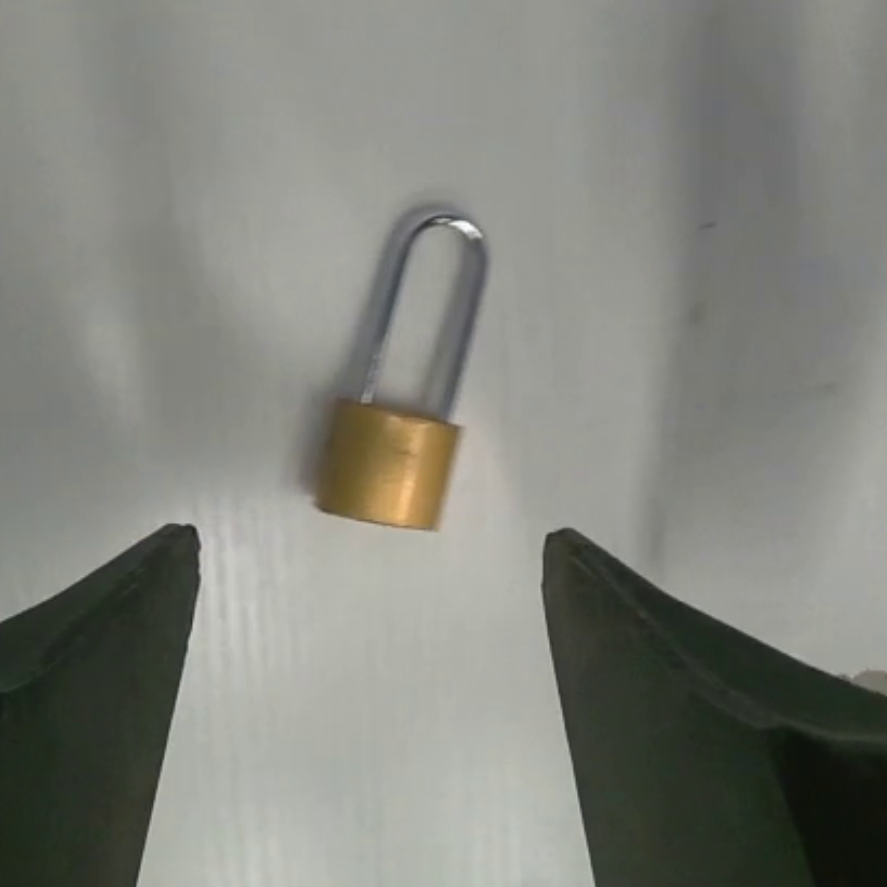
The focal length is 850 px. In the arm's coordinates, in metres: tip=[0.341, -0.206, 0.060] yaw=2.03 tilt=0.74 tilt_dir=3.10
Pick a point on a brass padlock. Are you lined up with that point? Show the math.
Brass padlock: pixel (386, 470)
Going straight down, the gripper lands at: (280, 471)
Gap right in the image ~ 0.021 m
Gap up in the image ~ 0.002 m
Image right, in the arm's axes = (cos(yaw), sin(yaw)) = (cos(2.03), sin(2.03)) = (-0.443, 0.896)
Image up, in the arm's axes = (-sin(yaw), cos(yaw)) = (-0.896, -0.443)
Move = gap right * image right + gap up * image up = 0.021 * (-0.443, 0.896) + 0.002 * (-0.896, -0.443) = (-0.011, 0.018) m
New position = tip + move = (0.341, -0.206) + (-0.011, 0.018) = (0.330, -0.188) m
Length of the move = sqrt((-0.011)**2 + 0.018**2) = 0.021 m
Lined up (within 0.02 m)? 0.021 >= 0.02, so no
